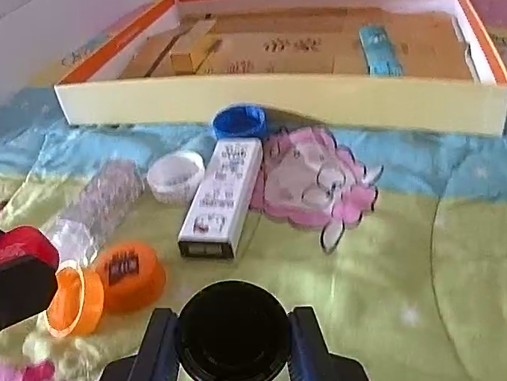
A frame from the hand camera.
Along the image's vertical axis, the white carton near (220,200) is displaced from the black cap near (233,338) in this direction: up.
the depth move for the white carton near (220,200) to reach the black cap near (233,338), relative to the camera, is closer
